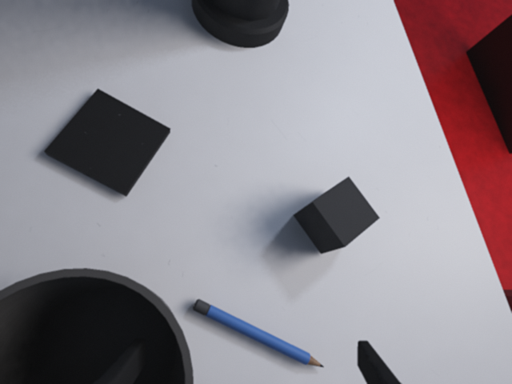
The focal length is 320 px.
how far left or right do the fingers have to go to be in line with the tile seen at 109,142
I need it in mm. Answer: left: 105 mm
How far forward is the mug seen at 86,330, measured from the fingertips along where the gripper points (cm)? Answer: 6.3 cm
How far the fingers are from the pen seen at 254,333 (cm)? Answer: 9.2 cm
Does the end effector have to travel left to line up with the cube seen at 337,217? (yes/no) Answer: no
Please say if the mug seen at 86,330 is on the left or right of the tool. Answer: left
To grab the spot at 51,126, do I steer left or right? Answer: left
